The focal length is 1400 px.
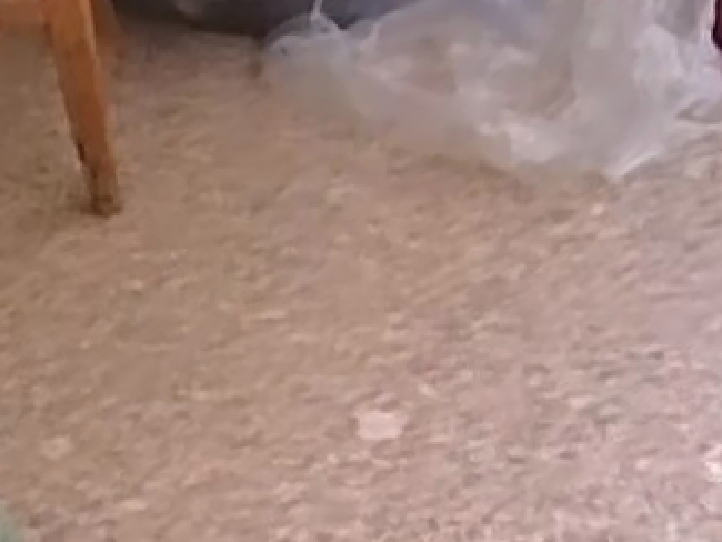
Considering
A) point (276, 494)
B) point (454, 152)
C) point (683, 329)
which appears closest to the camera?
point (276, 494)

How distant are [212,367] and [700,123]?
0.554m

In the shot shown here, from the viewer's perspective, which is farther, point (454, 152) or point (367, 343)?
point (454, 152)

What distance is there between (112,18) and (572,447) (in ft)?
2.376

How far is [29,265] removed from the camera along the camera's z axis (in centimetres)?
124.7

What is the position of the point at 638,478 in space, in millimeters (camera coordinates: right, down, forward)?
(203, 152, 1074)

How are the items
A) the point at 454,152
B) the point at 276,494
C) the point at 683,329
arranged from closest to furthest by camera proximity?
the point at 276,494, the point at 683,329, the point at 454,152

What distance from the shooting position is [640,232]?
4.172 feet

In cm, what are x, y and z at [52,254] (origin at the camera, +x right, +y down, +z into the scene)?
(-28.1, -1.5, 126.0)

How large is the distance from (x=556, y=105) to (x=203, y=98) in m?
0.354

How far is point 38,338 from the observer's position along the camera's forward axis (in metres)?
1.173

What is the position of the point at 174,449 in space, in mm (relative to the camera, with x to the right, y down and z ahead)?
(-144, 138, 1085)

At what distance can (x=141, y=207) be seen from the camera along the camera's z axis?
1.311 m

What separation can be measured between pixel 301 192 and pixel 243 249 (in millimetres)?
106

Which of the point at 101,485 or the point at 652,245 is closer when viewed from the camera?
the point at 101,485

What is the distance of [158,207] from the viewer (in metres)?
1.314

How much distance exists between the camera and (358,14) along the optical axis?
1.516 m

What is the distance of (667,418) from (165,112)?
1.923 ft

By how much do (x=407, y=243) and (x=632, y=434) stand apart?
0.297m

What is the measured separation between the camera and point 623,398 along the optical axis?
1.131 m

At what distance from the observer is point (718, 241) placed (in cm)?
125.8

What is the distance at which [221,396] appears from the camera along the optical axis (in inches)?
44.27

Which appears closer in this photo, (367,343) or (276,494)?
(276,494)
